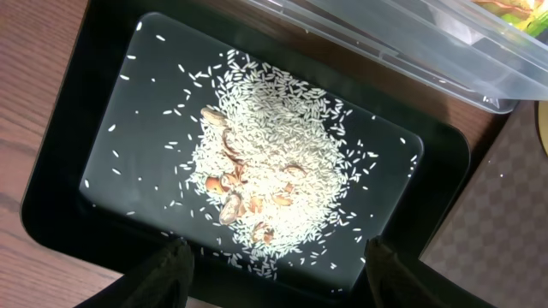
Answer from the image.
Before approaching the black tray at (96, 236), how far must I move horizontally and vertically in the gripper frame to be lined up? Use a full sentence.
Move the gripper 13.6 cm to the left and 7.6 cm down.
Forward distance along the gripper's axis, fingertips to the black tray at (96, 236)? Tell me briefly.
That'd be 8.9 cm.
